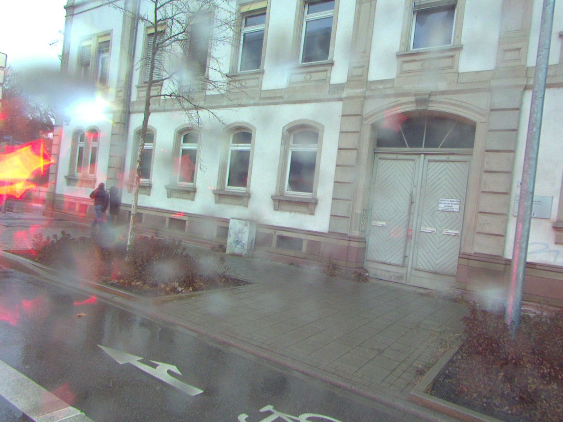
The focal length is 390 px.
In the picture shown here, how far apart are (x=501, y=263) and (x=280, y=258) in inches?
222

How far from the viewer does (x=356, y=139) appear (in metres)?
9.88

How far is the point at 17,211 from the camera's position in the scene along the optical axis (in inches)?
611

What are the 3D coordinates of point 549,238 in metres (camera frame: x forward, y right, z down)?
(7.29, 5.31, 0.52)

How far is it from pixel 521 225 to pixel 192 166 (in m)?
9.85

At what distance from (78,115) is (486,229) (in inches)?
669

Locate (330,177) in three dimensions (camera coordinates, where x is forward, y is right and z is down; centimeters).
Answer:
(1031, 131, -85)

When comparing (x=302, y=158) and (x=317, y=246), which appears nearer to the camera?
(x=317, y=246)

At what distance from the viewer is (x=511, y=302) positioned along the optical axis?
750 cm

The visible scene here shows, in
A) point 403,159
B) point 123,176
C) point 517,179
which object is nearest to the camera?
point 517,179

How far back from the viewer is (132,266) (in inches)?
284

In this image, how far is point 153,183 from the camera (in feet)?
48.4

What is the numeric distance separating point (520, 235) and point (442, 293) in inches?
76.7

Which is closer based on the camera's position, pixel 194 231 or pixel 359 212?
pixel 359 212

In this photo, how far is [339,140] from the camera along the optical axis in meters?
10.1

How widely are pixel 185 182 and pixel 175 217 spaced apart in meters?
1.23

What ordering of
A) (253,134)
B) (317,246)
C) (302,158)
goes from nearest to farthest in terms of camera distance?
(317,246), (302,158), (253,134)

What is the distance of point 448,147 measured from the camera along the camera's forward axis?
902 cm

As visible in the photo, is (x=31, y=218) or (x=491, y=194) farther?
(x=31, y=218)

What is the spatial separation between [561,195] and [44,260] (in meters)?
10.1

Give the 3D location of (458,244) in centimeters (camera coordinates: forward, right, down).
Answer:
(868, 409, 74)

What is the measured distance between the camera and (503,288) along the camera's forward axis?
24.9ft

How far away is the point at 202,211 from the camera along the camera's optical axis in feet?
43.2
